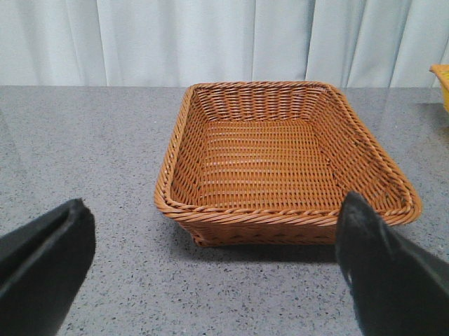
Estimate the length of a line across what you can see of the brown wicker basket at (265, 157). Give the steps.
Real size ≈ 24.2 cm
Opposite edges: (162, 165), (393, 161)
Size in pixels = √((393 - 162)² + (165 - 161)²) = 231 px
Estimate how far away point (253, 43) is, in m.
0.711
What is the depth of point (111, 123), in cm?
59.5
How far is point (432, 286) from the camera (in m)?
0.068
